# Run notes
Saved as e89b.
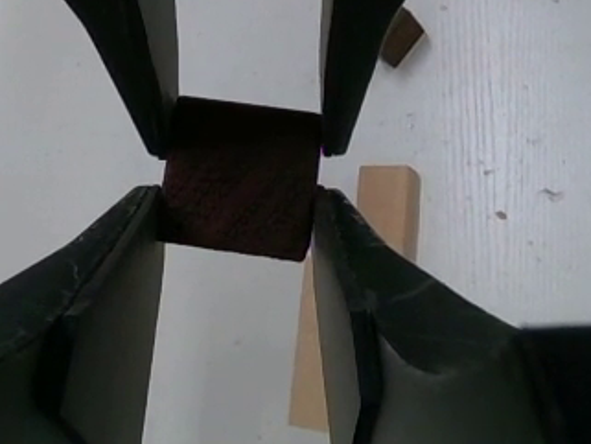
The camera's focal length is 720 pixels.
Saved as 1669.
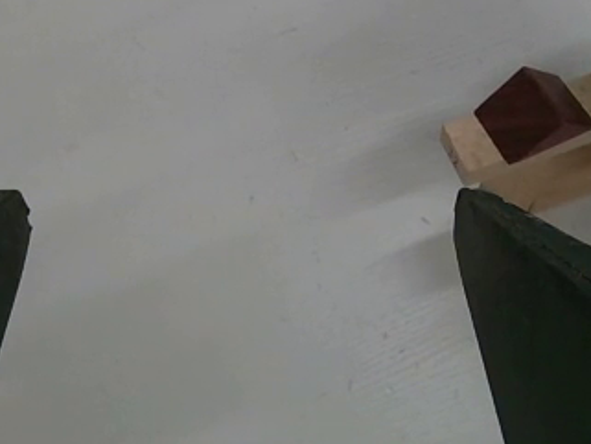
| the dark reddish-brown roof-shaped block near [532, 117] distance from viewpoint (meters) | 0.288 |
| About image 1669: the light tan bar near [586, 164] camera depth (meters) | 0.363 |
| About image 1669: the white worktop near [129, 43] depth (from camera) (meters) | 0.461 |
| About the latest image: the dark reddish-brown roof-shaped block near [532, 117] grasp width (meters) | 0.037 |
